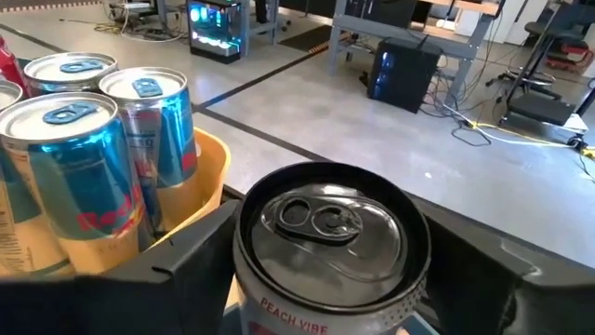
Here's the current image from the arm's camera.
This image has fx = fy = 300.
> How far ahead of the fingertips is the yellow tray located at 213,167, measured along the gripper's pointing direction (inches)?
5.2
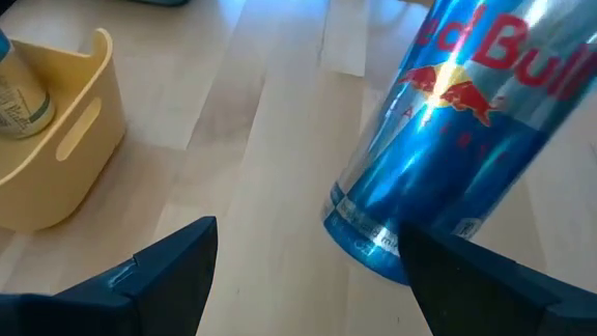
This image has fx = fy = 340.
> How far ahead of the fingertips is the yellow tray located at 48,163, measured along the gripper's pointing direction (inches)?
3.4
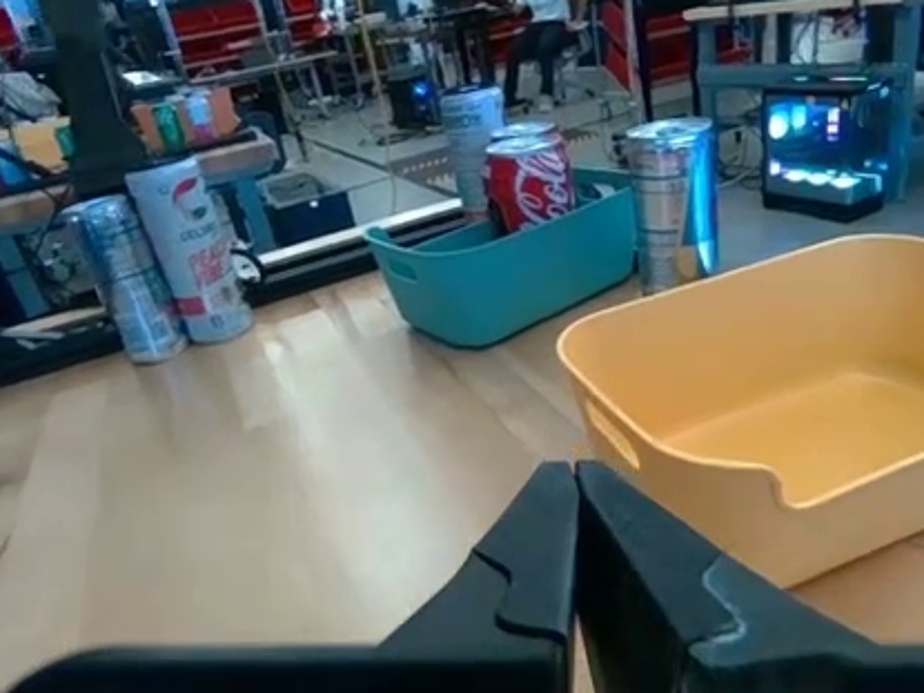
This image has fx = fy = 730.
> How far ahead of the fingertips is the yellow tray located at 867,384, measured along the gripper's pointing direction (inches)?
10.9
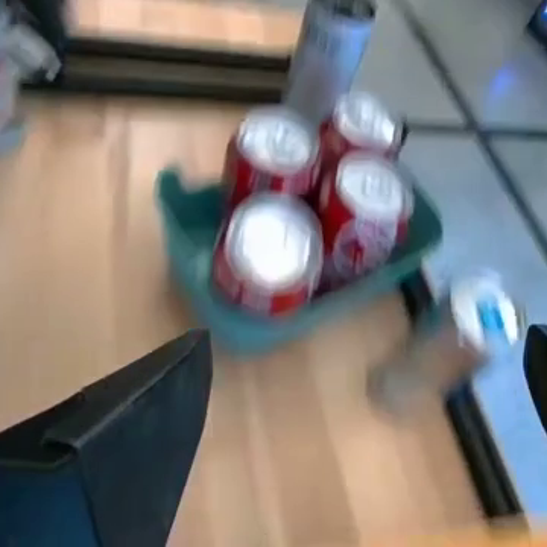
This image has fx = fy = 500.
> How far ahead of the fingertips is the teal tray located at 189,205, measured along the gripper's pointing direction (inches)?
10.5
